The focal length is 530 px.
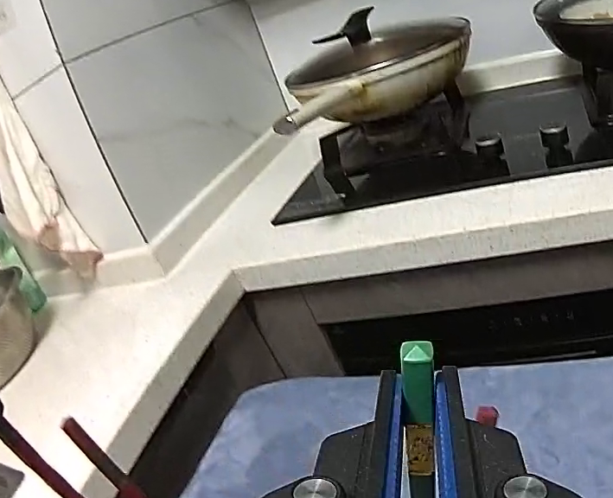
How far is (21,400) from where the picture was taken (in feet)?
2.20

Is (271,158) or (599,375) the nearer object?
(599,375)

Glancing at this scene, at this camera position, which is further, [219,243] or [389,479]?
[219,243]

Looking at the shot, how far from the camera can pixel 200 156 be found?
949 mm

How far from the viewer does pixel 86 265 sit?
0.85 meters

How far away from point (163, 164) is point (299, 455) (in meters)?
0.55

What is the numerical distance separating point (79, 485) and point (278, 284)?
38.1 cm

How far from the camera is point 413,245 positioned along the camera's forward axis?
0.63m

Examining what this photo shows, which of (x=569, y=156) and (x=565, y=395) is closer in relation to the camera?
(x=565, y=395)

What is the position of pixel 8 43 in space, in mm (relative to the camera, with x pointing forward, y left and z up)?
(699, 481, 309)

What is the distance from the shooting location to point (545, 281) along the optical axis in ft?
1.98

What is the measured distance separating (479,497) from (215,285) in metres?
0.67

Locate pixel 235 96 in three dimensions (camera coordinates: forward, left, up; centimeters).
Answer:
(107.2, 15.4, 31.0)

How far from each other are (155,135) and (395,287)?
0.47 metres

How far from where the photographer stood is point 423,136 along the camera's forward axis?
33.87 inches

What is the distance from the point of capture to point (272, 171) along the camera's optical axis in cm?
107.1

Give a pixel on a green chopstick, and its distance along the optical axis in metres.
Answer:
(415, 385), 0.112 metres

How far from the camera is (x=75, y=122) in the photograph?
2.392ft
